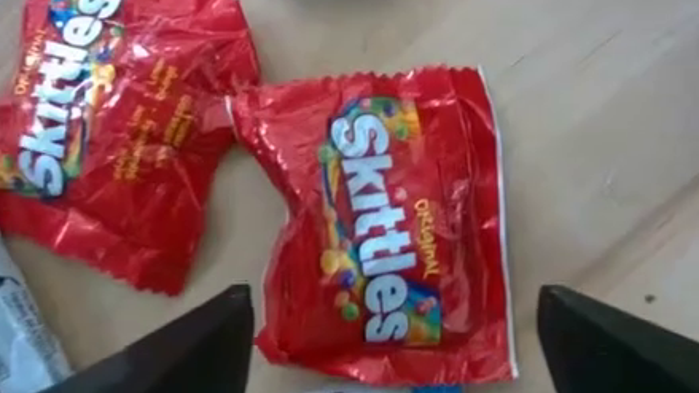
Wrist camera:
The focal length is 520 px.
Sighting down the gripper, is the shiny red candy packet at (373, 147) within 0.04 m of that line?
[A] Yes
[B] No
A
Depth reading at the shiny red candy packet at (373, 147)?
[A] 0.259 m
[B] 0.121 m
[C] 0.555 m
B
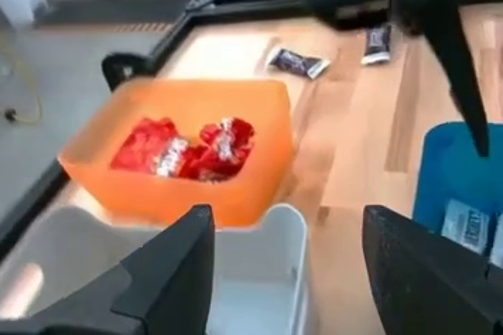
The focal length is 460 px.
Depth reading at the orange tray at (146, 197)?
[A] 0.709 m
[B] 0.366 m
B
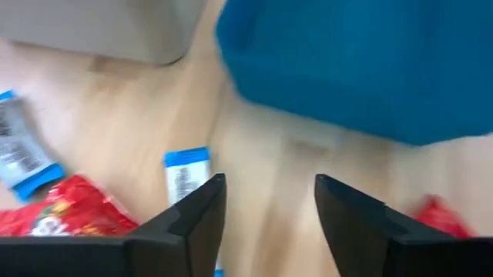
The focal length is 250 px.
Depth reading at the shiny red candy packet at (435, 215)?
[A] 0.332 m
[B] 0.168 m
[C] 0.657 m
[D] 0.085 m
B
